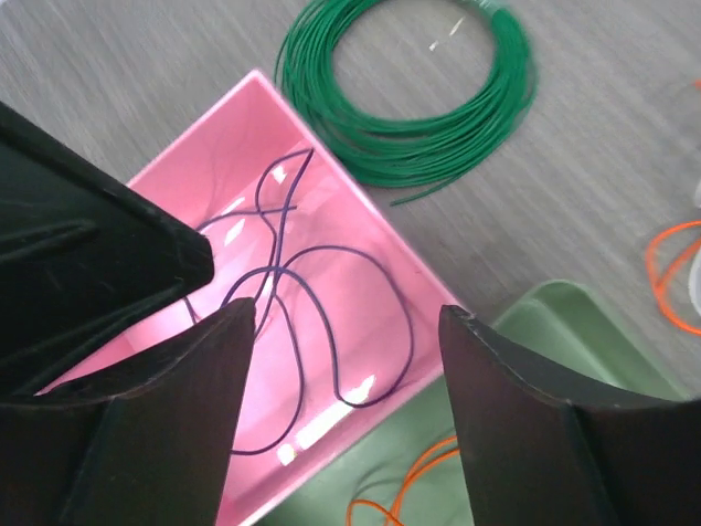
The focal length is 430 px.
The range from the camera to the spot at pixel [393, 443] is twenty-three centimetres.
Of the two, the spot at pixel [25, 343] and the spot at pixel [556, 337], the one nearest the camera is the spot at pixel [25, 343].
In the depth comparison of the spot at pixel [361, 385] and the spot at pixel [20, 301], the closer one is the spot at pixel [20, 301].
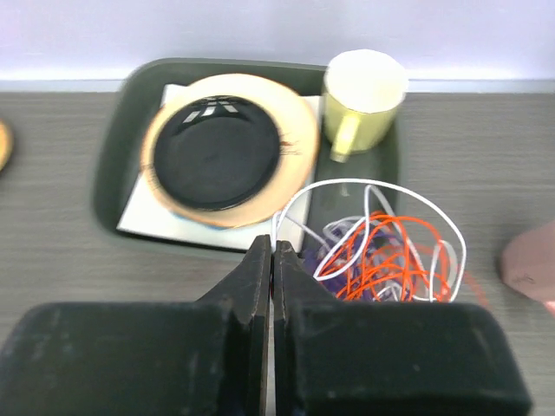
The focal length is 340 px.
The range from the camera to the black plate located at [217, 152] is forty centimetres.
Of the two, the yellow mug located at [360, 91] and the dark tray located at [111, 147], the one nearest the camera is the yellow mug.
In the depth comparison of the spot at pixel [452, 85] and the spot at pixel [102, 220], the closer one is the spot at pixel [102, 220].
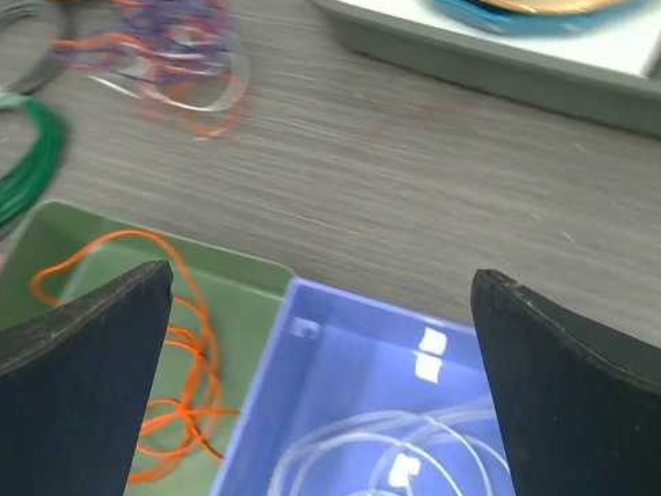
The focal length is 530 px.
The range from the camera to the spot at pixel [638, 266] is thirty centimetres.
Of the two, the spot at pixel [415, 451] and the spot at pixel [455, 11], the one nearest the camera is the spot at pixel [415, 451].
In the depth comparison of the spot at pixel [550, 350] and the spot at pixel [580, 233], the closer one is the spot at pixel [550, 350].
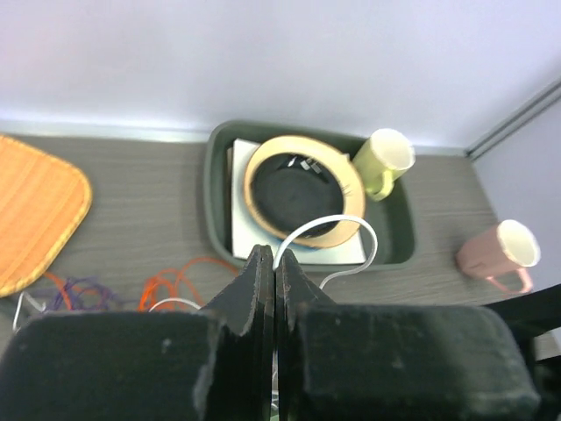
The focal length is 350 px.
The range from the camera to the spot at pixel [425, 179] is seventy-four centimetres.
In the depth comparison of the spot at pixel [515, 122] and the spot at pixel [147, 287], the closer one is the spot at pixel [147, 287].
